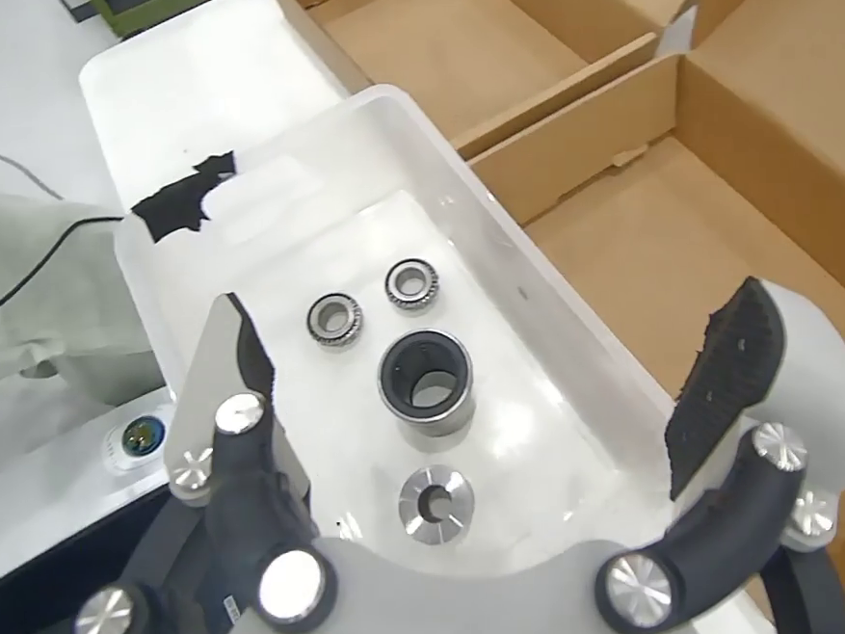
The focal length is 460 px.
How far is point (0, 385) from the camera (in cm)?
89.7
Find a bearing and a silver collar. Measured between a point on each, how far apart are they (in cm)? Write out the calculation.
Bearing: pixel (335, 321), depth ~ 32.9 cm
Silver collar: pixel (435, 504), depth ~ 24.3 cm
Gap across the image ~ 12.0 cm
Depth gap = 32.9 - 24.3 = 8.6 cm
Distance = sqrt(gap across the image**2 + depth gap**2) = sqrt(12.0**2 + 8.6**2) = 14.8 cm
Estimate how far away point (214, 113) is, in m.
0.430
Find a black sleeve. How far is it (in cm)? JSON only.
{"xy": [426, 384], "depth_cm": 29.8}
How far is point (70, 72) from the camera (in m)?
1.297
